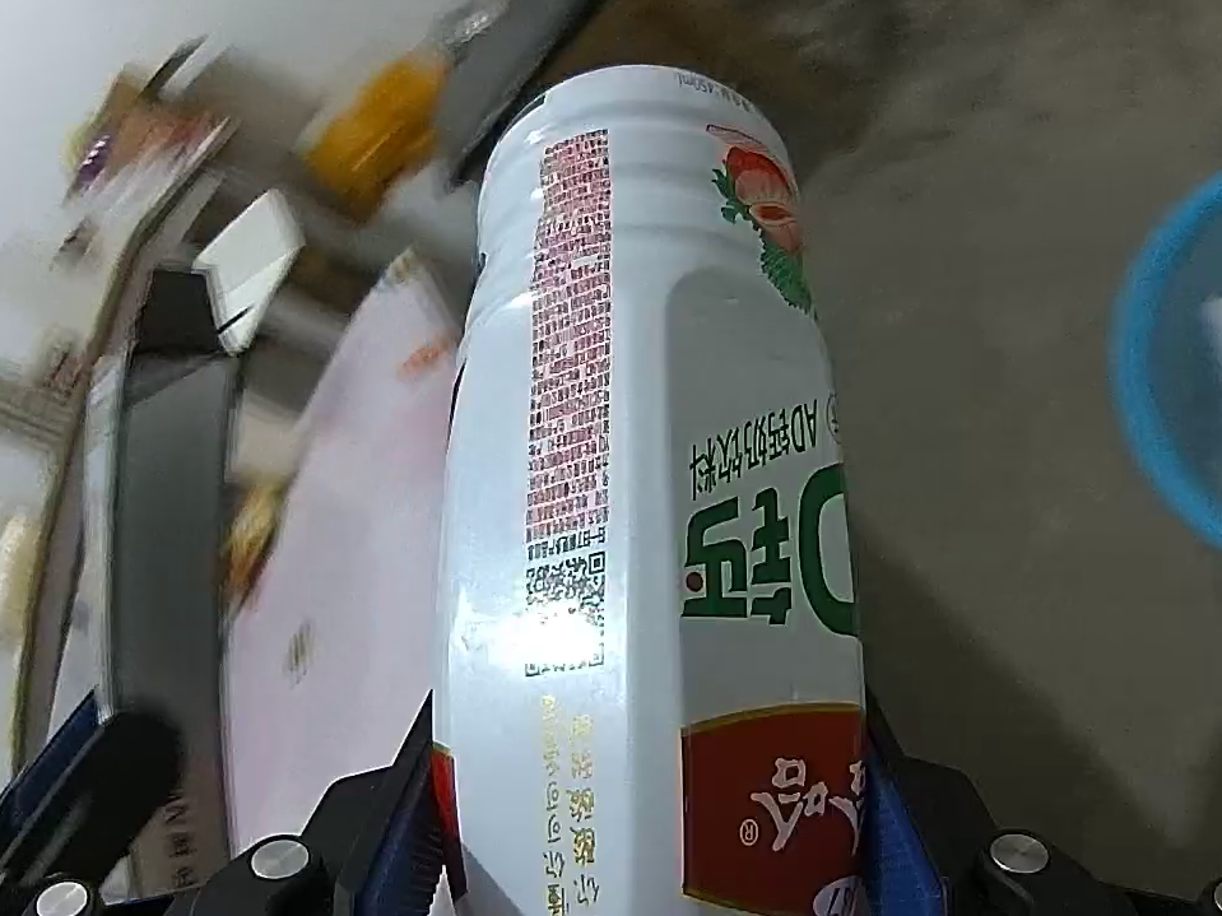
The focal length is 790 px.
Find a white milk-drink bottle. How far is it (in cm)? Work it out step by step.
Position in the image: (647, 543)
Endpoints: (436, 673), (862, 673)
Apparent size = 862 − 436 = 426 px
True size ≈ 5.2 cm
Depth = focal length × true size ÷ apparent size = 790 × 5.2 ÷ 426 = 9.6 cm
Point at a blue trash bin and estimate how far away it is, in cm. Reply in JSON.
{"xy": [1157, 428], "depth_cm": 33.6}
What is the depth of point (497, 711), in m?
0.089
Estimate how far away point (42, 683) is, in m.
0.915
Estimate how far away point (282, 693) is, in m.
0.462
